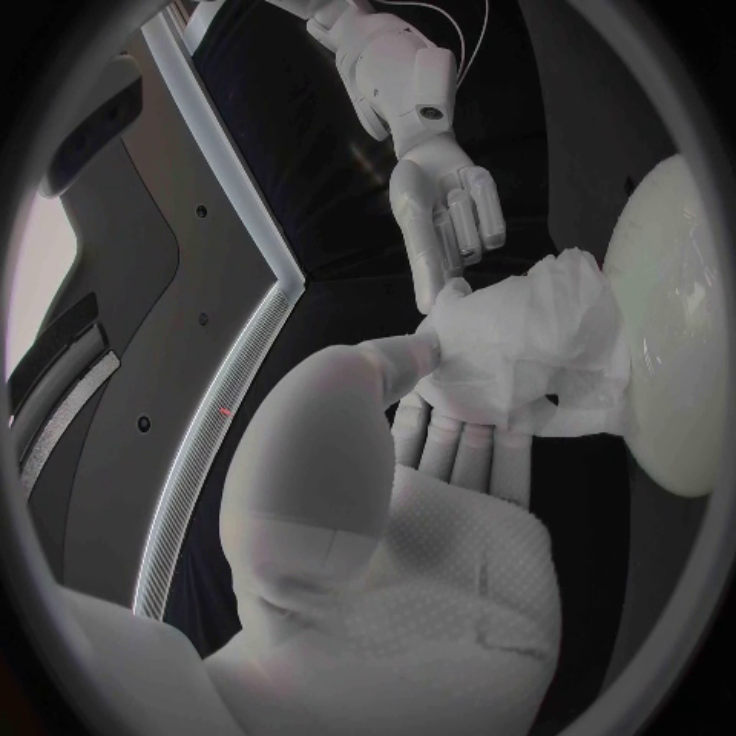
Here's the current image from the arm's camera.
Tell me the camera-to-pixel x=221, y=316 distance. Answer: roughly 41.9 inches
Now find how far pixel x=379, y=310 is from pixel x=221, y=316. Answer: roughly 37.5 inches
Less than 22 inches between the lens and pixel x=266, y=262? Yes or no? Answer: no
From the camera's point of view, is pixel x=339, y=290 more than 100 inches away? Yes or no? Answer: no
